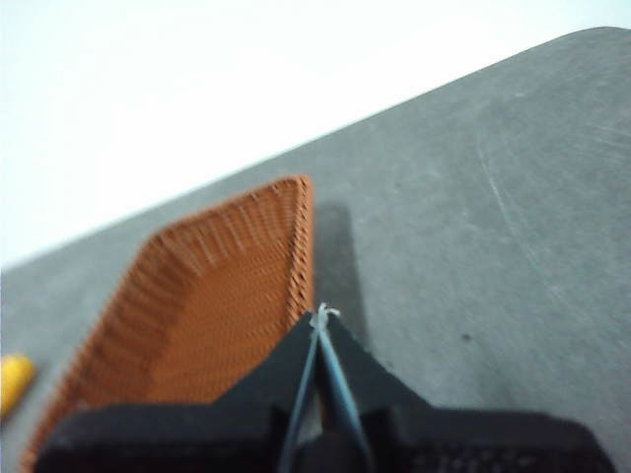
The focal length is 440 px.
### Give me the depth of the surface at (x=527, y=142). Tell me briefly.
Roughly 462 mm from the viewpoint.

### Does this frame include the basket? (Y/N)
Y

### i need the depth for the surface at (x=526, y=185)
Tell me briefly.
Around 400 mm.

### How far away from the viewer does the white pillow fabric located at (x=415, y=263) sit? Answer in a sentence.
This photo doesn't show any white pillow fabric.

